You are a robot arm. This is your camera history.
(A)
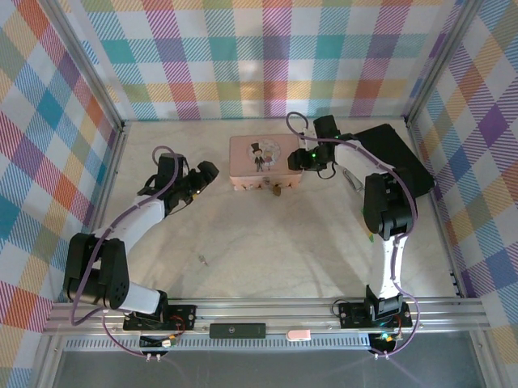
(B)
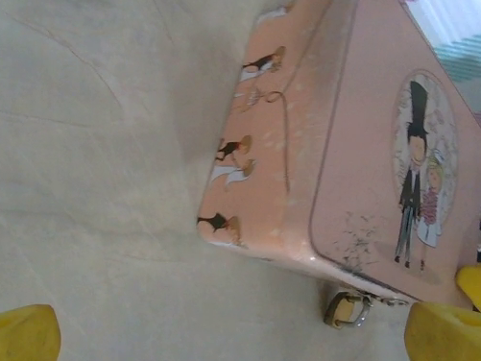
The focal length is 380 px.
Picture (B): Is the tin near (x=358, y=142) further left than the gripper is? no
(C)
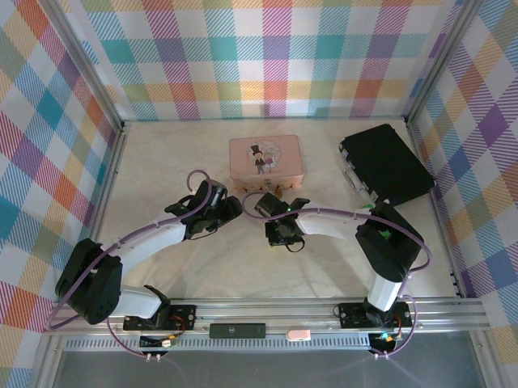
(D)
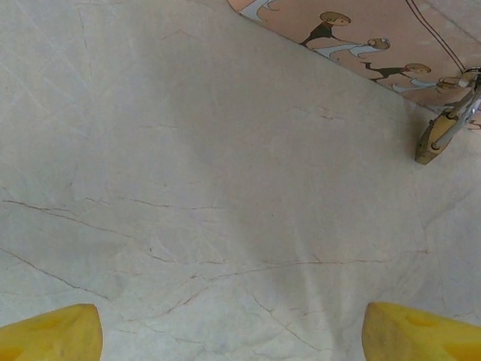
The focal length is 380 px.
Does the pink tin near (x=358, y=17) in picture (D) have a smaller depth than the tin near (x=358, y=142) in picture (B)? yes
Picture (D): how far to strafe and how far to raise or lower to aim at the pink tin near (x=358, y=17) right by 5.4 cm, up by 6.5 cm
